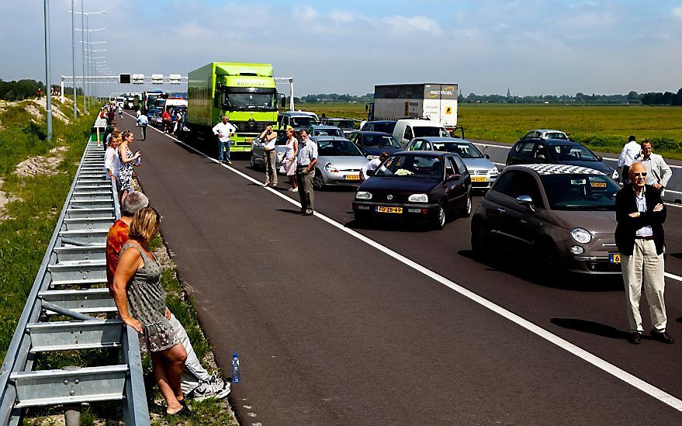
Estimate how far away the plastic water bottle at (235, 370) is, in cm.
699.2
